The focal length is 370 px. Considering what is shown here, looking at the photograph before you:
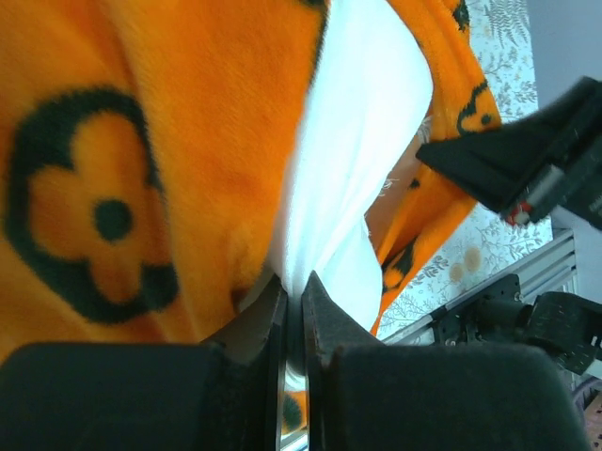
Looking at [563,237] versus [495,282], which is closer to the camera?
[495,282]

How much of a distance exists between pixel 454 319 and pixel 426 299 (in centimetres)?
5.7

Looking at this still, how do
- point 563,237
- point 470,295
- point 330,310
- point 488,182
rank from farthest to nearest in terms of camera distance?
point 563,237 → point 470,295 → point 488,182 → point 330,310

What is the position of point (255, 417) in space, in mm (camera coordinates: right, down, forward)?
(-7, 31, 60)

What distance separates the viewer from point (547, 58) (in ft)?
2.06

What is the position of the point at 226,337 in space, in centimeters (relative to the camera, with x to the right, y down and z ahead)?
(-1.6, 2.5, 8.2)

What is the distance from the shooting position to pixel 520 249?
0.60m

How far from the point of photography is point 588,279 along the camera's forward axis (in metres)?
0.69

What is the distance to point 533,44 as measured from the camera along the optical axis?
610 millimetres

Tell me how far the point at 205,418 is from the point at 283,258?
0.09 metres

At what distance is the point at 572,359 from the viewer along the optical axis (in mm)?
391

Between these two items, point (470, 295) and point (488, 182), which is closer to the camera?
point (488, 182)

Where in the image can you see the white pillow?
(367, 141)

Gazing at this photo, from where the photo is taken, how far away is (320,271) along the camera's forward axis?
0.13 m

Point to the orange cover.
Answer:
(170, 141)

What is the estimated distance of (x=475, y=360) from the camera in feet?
0.12

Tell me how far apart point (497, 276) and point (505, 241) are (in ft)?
0.19

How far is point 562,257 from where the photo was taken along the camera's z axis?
2.204 ft

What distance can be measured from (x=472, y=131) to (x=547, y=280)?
53.5 centimetres
